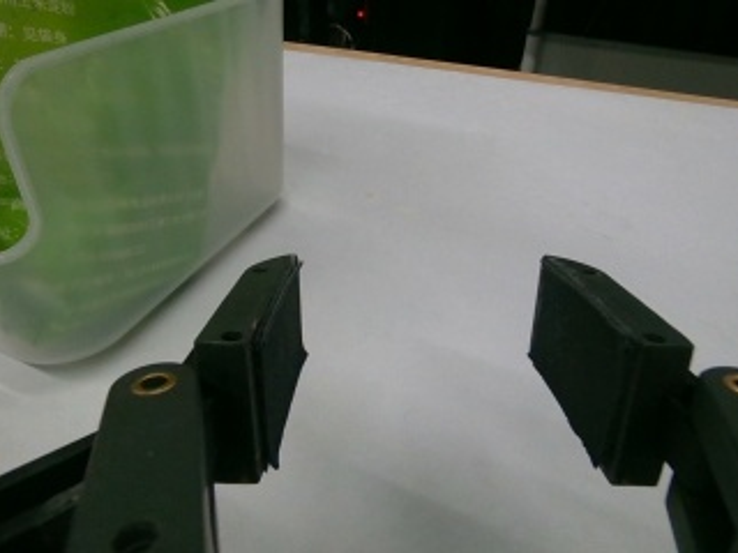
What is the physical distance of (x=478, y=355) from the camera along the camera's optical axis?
16.3cm

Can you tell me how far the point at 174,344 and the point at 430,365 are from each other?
0.278 feet

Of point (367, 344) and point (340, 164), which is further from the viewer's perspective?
point (340, 164)

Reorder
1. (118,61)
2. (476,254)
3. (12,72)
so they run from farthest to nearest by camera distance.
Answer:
(476,254)
(118,61)
(12,72)

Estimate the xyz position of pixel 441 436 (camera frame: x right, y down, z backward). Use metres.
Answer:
(0.020, 0.045, -0.141)

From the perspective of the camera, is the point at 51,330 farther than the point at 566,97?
No

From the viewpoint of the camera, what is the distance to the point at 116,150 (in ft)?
0.439

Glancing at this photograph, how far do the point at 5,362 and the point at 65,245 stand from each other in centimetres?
6.1

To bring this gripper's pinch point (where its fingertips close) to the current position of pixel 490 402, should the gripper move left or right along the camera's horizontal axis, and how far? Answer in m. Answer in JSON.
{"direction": "right", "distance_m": 0.026}

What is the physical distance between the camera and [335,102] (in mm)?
328

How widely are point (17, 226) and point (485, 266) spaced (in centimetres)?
15.3

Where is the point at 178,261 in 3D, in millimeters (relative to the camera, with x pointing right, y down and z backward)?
(-66, -5, -174)

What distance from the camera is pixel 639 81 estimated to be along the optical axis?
138.5cm

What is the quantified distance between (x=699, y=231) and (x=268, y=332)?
21.3cm

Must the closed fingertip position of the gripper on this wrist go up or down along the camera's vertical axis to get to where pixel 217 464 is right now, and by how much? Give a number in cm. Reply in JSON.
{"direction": "down", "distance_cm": 2.2}

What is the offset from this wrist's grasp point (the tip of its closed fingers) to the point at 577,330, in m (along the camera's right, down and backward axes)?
(0.025, 0.003, 0.028)

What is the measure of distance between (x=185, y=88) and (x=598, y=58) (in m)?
1.552

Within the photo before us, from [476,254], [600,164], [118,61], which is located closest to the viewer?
[118,61]

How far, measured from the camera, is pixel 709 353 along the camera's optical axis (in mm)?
163

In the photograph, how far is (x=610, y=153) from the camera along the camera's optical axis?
0.272 metres

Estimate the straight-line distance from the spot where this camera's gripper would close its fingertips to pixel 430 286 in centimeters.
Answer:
7.7

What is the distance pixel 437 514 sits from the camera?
12.4 cm

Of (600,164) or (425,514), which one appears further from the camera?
(600,164)

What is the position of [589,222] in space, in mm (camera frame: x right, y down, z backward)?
(98, -24, -221)

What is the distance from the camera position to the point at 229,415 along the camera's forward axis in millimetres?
74

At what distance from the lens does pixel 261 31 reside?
17.3cm

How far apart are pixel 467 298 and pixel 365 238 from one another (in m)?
0.053
